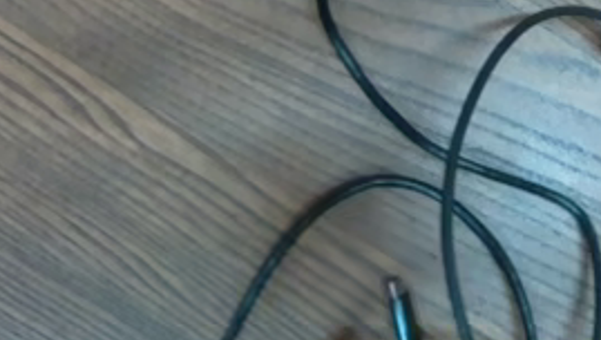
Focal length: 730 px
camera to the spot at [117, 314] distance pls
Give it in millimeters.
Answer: Maybe 324 millimeters.
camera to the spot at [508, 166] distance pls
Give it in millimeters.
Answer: Maybe 303 millimeters.
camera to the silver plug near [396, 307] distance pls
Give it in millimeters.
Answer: Maybe 309 millimeters.
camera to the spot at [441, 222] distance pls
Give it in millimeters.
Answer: Maybe 305 millimeters.
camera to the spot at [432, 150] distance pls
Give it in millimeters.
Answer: Maybe 306 millimeters.
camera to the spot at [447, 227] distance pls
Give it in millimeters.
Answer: Maybe 304 millimeters.
